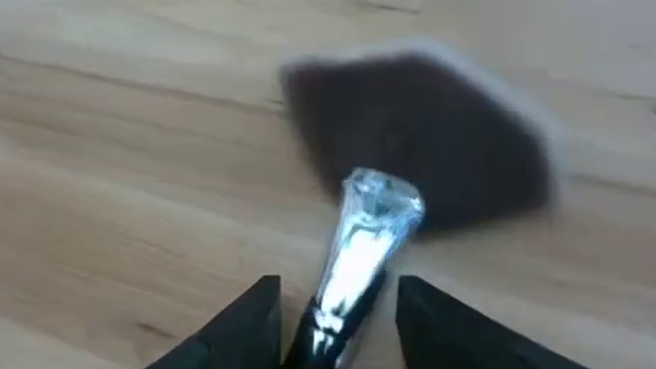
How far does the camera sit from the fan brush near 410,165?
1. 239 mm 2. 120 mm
2
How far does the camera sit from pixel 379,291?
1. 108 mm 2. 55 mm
1
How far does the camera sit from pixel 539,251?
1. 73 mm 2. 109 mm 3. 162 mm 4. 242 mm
2
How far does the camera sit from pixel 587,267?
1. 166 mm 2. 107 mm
2
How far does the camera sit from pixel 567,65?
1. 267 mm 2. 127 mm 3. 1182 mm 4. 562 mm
2
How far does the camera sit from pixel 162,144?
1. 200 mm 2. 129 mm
2
